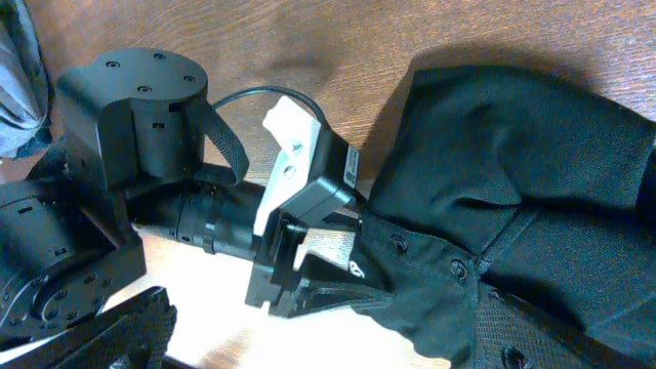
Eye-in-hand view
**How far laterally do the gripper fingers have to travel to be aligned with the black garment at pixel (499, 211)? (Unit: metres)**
right by 0.098

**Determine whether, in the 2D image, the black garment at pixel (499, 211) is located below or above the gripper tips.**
above

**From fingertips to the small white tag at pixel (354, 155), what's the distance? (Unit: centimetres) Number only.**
12.1

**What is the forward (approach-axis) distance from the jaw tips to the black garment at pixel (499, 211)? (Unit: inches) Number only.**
3.6

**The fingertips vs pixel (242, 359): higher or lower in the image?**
higher

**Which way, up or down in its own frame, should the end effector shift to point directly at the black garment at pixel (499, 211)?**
down

